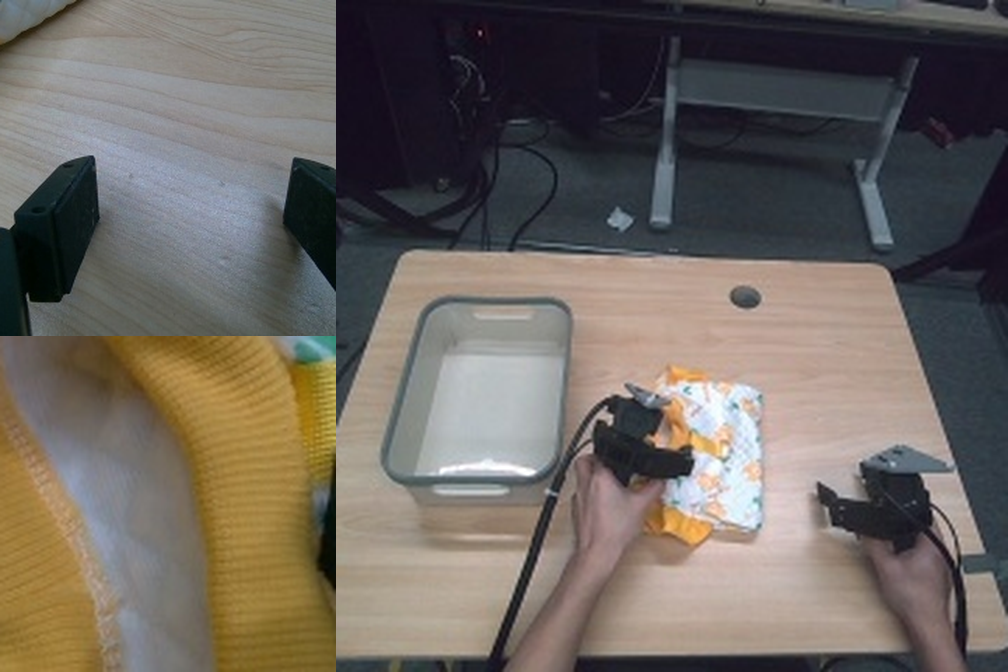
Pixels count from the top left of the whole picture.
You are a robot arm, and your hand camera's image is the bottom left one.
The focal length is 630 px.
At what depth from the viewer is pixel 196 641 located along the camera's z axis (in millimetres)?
104

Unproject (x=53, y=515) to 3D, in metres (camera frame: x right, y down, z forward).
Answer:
(-0.018, 0.002, 0.098)

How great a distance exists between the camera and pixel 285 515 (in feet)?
0.30

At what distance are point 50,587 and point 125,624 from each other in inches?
0.57

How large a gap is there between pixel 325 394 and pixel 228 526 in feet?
0.08

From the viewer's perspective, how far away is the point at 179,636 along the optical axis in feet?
0.34

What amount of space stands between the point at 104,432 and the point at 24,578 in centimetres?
2.7

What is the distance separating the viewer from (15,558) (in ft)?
0.31

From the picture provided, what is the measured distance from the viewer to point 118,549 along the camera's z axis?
0.10m

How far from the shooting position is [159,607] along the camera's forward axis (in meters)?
0.10

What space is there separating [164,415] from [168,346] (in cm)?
1.3

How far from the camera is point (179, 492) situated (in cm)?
10.2

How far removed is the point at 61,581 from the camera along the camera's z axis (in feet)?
0.32

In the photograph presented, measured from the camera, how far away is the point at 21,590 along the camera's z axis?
9.3 cm

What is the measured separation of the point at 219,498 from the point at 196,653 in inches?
1.03

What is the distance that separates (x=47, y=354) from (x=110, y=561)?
35 millimetres

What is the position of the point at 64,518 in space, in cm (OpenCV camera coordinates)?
(-1.7, 0.2, 10.0)

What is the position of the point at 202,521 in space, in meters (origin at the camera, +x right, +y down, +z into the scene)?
(0.005, 0.003, 0.101)
